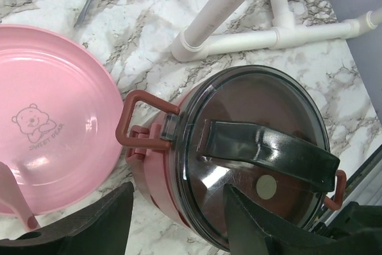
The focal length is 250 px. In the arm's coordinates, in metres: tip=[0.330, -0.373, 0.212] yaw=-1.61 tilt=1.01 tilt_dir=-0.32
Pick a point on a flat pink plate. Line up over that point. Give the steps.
Flat pink plate: at (47, 116)
Going straight down, the gripper lands at: (165, 187)
Gap right in the image ~ -0.090 m
Gap up in the image ~ 0.076 m
Image right, in the arm's axes = (cos(yaw), sin(yaw)) = (cos(-1.61), sin(-1.61)) = (-0.039, -0.999)
Image up, in the arm's axes = (-sin(yaw), cos(yaw)) = (0.999, -0.039)
Move = gap right * image right + gap up * image up = -0.090 * (-0.039, -0.999) + 0.076 * (0.999, -0.039) = (0.079, 0.087) m
Target = tip + move = (0.330, -0.373) + (0.079, 0.087) = (0.409, -0.286) m
Length of the move = sqrt(0.079**2 + 0.087**2) = 0.118 m
Lined up already (within 0.02 m)? 0.118 >= 0.02, so no
